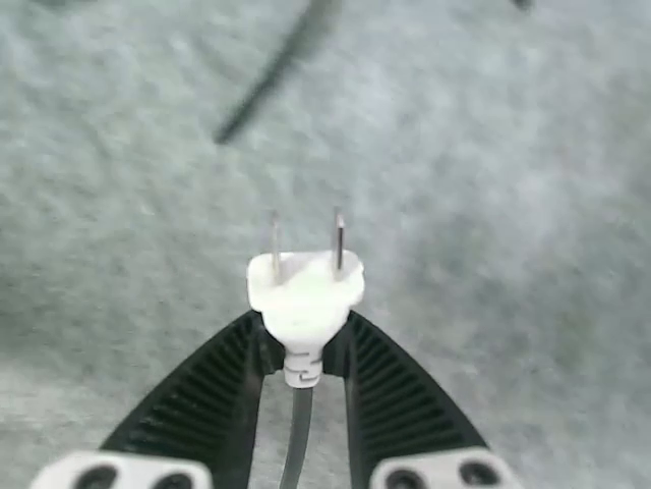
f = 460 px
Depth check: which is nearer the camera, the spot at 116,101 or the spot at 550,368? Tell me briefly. Should be the spot at 116,101.
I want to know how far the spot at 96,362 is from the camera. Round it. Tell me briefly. 22 centimetres from the camera.
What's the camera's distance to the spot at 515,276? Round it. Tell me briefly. I'd estimate 18 centimetres.
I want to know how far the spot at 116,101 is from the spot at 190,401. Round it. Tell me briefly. About 12 centimetres.
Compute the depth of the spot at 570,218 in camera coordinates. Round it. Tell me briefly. It's roughly 17 centimetres from the lens.
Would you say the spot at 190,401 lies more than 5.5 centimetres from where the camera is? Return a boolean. True
